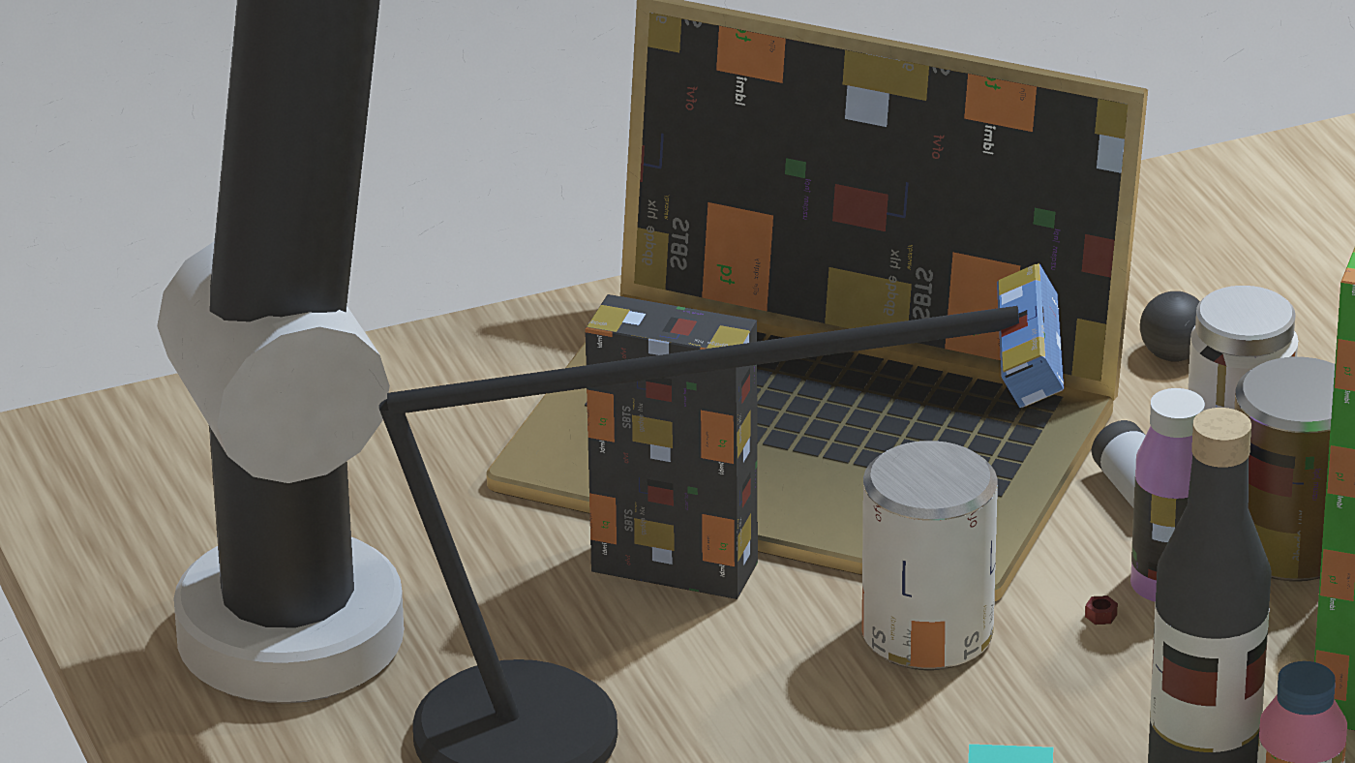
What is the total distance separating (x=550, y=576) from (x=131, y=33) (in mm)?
2283

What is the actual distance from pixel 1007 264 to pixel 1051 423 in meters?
0.099

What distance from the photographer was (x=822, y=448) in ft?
10.108

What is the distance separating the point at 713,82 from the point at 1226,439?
561 mm

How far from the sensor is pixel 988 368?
10.331 feet

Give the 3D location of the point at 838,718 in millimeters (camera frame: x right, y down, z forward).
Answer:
(89, 186, 2885)

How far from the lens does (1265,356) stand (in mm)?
3030

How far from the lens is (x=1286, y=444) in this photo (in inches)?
115.43

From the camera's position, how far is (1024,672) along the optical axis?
114.89 inches

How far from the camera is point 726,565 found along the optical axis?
2967 mm

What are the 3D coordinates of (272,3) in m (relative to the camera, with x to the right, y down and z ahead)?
(-0.209, -0.195, 2.703)

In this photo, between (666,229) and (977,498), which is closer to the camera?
(977,498)

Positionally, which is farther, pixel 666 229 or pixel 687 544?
pixel 666 229

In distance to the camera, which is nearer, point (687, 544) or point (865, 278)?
point (687, 544)

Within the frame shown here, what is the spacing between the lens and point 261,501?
2.855 m

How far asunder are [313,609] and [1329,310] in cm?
70.5

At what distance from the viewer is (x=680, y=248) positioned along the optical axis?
319.8cm

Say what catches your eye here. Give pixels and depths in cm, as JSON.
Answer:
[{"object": "bottle", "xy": [1211, 609], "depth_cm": 273.9}, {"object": "box", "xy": [673, 452], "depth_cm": 293.6}]
